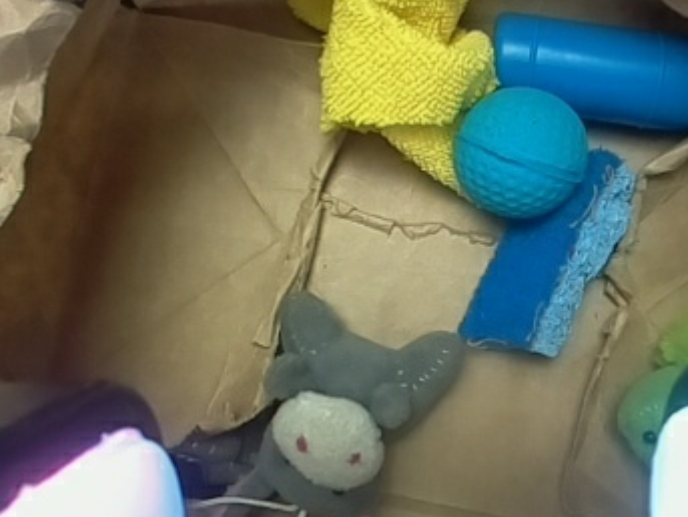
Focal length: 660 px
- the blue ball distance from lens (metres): 0.181
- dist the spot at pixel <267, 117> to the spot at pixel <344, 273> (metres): 0.063
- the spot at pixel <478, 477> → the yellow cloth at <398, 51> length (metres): 0.143
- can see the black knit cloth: N
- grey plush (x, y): <327, 433>
